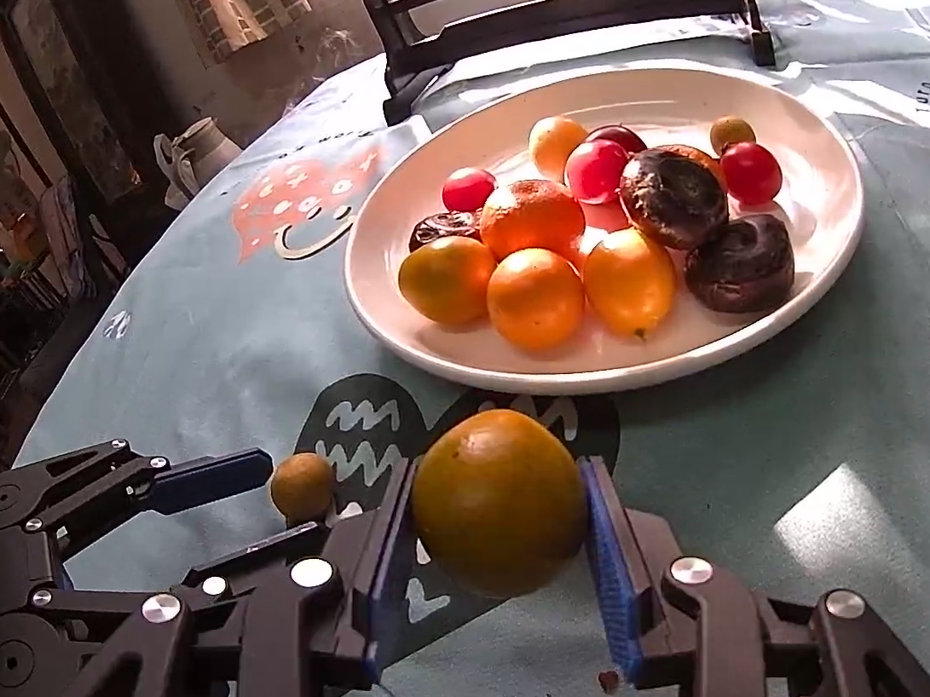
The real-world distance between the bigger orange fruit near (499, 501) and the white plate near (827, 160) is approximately 9 inches.
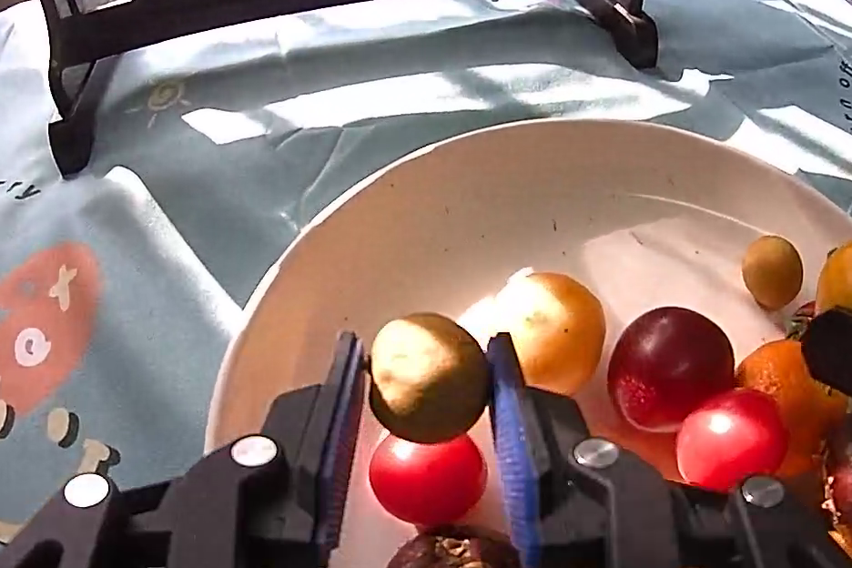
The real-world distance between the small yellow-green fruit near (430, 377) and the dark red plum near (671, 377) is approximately 3 inches.
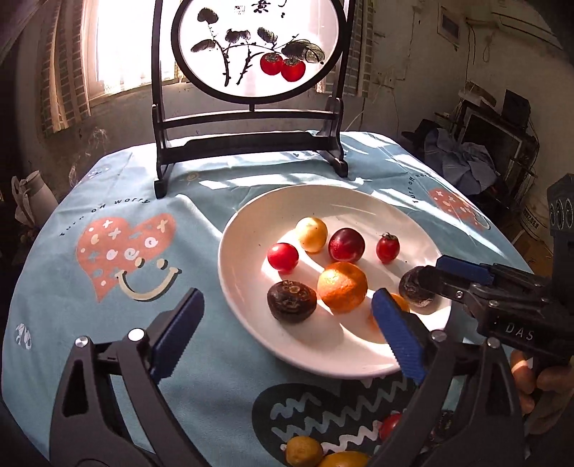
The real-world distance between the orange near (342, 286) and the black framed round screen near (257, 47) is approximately 15 inches.
